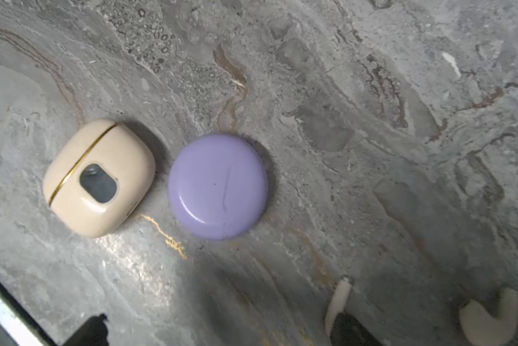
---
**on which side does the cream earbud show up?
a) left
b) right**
b

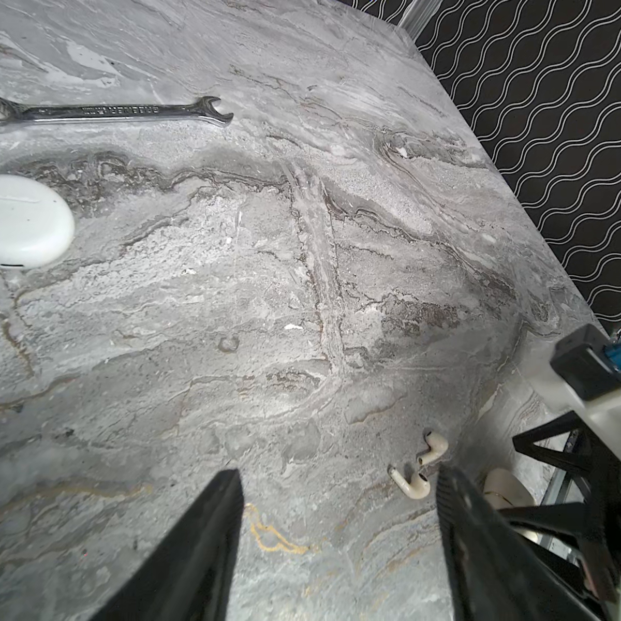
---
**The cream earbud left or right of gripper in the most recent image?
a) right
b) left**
a

